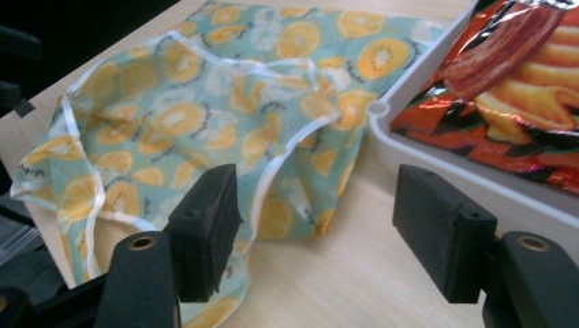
Does the point at (26,171) or the point at (544,152) sit farther from the camera? Answer in a sentence. Answer: That's the point at (26,171).
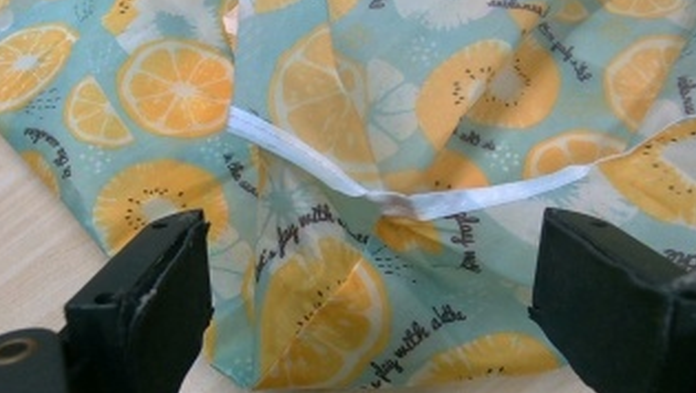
Does the point at (690,255) or the point at (235,151) sit farther from the camera? Answer in a sentence. Answer: That's the point at (235,151).
